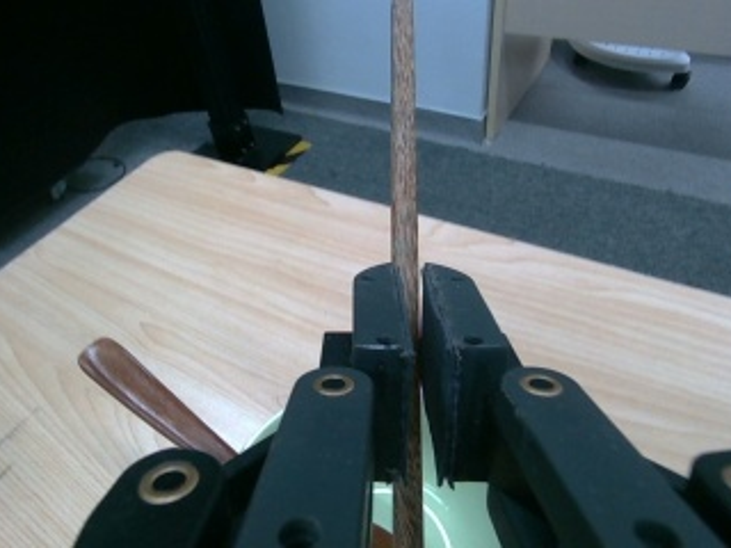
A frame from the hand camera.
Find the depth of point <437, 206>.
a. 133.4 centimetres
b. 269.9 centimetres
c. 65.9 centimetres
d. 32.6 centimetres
a.
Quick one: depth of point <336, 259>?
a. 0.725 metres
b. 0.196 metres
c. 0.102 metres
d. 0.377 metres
d.
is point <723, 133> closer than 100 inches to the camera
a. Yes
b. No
a.
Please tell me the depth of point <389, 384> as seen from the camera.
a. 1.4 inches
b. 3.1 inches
b.
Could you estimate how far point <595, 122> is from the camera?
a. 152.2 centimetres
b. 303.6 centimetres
a.
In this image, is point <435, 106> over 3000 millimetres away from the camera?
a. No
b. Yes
a.
